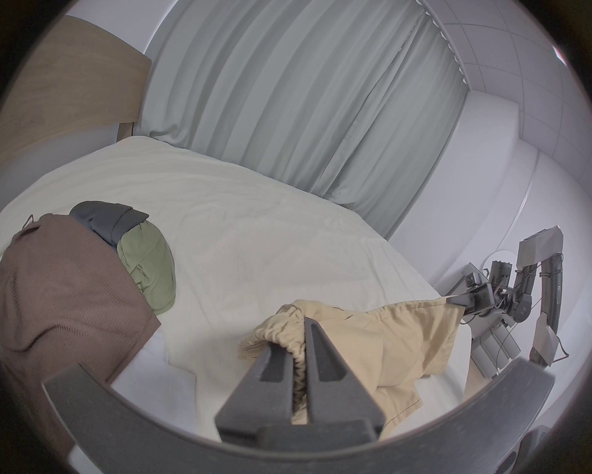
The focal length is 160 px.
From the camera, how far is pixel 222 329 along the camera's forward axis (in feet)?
0.61

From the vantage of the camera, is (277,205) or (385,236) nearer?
(277,205)

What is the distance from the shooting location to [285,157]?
109.1 centimetres

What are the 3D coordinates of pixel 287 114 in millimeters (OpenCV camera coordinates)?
(-58, -808, 898)

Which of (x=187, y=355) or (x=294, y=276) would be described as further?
(x=294, y=276)

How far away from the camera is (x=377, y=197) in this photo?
5.096 feet

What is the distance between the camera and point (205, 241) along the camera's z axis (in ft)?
0.99

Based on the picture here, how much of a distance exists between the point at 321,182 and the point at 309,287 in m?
1.12

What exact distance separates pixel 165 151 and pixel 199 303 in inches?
32.19

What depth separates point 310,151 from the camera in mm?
1137

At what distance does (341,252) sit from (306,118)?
37.65 inches

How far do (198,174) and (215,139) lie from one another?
1.668ft

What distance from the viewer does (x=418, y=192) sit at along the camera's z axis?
5.478 ft

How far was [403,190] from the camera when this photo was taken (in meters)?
1.59

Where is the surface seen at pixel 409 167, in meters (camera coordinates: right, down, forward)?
(1.240, -0.756, 1.426)

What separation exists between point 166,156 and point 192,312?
73.3 centimetres

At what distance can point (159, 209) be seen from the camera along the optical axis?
0.30 m

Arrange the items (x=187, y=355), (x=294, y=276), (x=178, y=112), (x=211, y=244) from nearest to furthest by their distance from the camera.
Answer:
(x=187, y=355) → (x=211, y=244) → (x=294, y=276) → (x=178, y=112)

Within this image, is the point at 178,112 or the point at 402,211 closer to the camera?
the point at 178,112

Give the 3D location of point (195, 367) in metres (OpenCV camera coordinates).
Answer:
(-0.114, 0.148, 0.131)

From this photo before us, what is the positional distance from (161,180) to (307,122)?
98.3 centimetres

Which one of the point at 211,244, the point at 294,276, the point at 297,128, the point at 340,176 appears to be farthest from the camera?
the point at 340,176

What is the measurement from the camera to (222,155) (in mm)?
932
